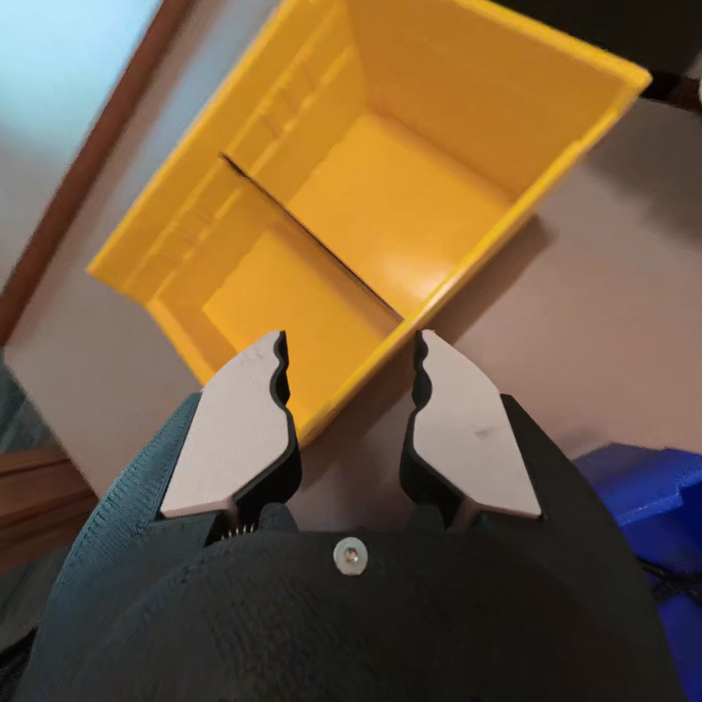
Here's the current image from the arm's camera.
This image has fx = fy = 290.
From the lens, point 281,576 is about 4.7 centimetres away.
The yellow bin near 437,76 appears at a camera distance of 19.9 centimetres.
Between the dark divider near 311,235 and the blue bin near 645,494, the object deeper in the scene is the dark divider.
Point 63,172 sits 38.5 centimetres from the camera.
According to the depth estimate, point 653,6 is 21.6 centimetres from the camera.
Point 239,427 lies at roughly 7.9 centimetres from the camera.
